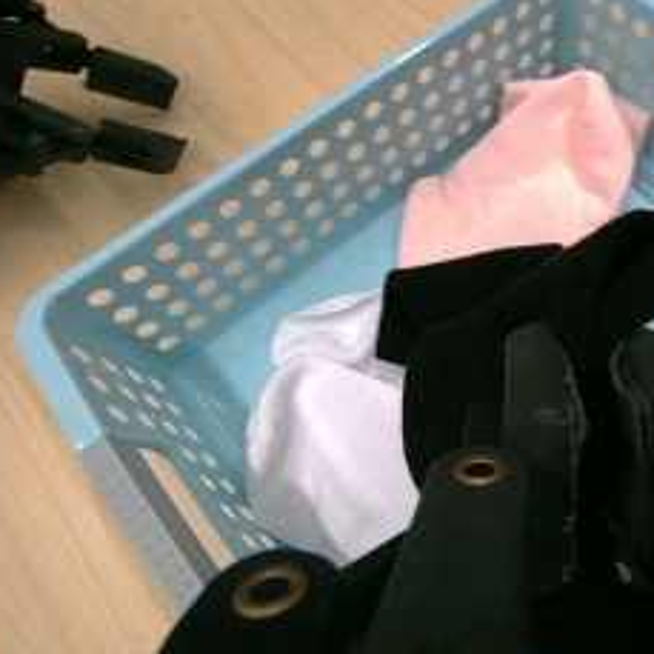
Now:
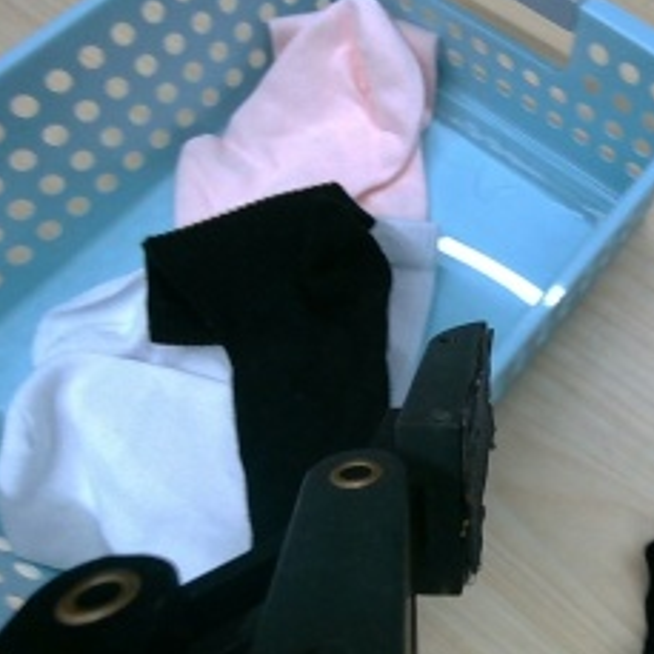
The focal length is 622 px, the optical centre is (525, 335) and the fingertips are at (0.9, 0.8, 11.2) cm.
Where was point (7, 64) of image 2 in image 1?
[317, 115]
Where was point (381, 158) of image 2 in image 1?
[583, 217]
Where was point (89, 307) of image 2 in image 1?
[323, 316]
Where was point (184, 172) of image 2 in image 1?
[412, 207]
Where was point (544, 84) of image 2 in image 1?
out of view
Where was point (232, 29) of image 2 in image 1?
[475, 89]
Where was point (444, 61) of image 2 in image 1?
[651, 137]
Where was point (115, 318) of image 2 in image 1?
[342, 329]
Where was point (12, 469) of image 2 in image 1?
[262, 453]
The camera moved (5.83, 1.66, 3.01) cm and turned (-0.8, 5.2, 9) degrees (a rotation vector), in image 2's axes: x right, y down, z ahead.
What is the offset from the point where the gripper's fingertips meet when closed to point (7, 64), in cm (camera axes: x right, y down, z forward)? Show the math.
Same point in image 1: (317, 115)
Lens distortion: small
With the camera's turn undone = (317, 115) rotated by (0.8, -5.2, -9) degrees = (217, 138)
Disparity in x = 217 - 7 = 210 px
Pixels from centre = 217 - 525 = -308 px
Depth = (focal length * move right - pixels from centre * move ahead) / disparity = (622 * 5.83 - (-308) * 3.01) / 210 = (3626.26 - (-927.08)) / 210 = 4553.34 / 210 = 21.7 cm
Right of the camera ≈ -18.3 cm
Down from the camera ≈ -9.6 cm
Offset = (right, down, depth) - fingertips = (-18.3, -9.6, 21.7) - (0.9, 0.8, 11.2) = (-19.2, -10.4, 10.5) cm
Between the fingers? no
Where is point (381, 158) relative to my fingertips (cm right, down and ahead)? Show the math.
Same point in image 1: (583, 217)
Lens distortion: small
With the camera's turn undone = (583, 217) rotated by (0.8, -5.2, -9) degrees = (507, 205)
Disparity in x = 507 - 381 = 126 px
Pixels from centre = 507 - 525 = -18 px
Depth = (focal length * move right - pixels from centre * move ahead) / disparity = (622 * 5.83 - (-18) * 3.01) / 126 = (3626.26 - (-54.18)) / 126 = 3680.44 / 126 = 29.2 cm
Right of the camera = (x - centre x) * depth / focal length = (381 - 525) * 29.2 / 622 = -6.8 cm
Down from the camera = (y - centre y) * depth / focal length = (158 - 335) * 29.2 / 622 = -8.3 cm
Offset = (right, down, depth) - fingertips = (-6.8, -8.3, 29.2) - (0.9, 0.8, 11.2) = (-7.7, -9.1, 18.0) cm
Between the fingers? no
